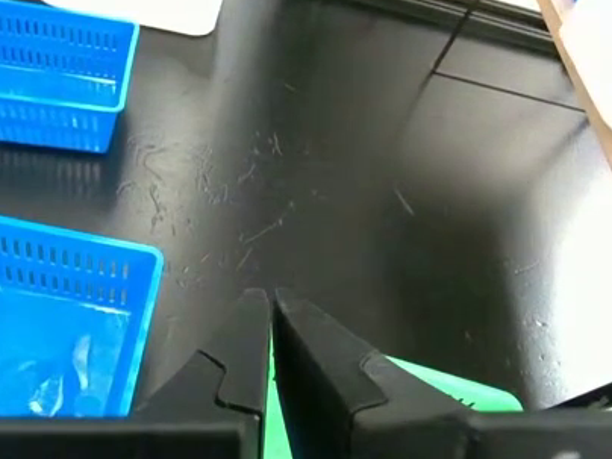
Prompt: quick q: the spot at (34, 105) under 69 centimeters from the cam?
Response: Yes.

Prompt: Estimate the distance that separates the spot at (440, 135) and the spot at (144, 312). Measure in cm.
Response: Straight line: 36.4 centimeters.

Prompt: does the spot at (105, 285) sit closer to the lens than the spot at (220, 200) does
Response: Yes.

Prompt: What's the length of the vector from the spot at (34, 105) to the spot at (220, 200) (cm)?
Response: About 14.9 centimeters apart.

